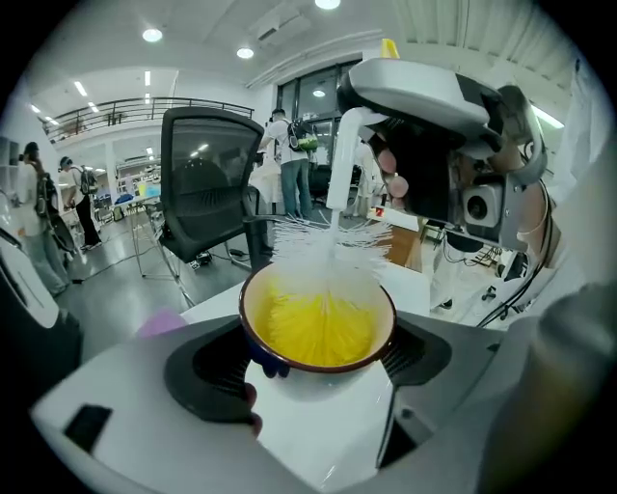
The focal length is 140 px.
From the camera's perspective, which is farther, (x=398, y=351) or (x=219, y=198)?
(x=219, y=198)

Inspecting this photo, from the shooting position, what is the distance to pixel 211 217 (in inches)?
24.31

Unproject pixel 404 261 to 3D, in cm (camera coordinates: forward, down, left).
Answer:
(105.8, 15.2, -76.5)

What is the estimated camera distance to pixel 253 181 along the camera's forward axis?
5.960 ft

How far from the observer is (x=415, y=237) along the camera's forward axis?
95.0 centimetres

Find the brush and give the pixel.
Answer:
[333, 247]

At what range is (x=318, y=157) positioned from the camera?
13.586 ft

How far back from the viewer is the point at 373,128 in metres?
0.076

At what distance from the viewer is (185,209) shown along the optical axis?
0.506 metres

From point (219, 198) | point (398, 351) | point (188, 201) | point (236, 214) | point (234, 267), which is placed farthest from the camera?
point (234, 267)

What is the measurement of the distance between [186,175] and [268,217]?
51.2 cm

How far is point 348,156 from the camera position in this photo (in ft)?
0.219

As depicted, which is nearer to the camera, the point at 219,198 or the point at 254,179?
the point at 219,198

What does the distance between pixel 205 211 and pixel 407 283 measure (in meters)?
0.845

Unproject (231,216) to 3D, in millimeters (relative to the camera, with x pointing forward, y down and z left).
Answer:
(718, -143, 420)

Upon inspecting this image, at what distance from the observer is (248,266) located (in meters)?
1.104

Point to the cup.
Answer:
(324, 385)

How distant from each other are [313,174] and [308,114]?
2.279 meters

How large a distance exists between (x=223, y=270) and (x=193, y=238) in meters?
0.632
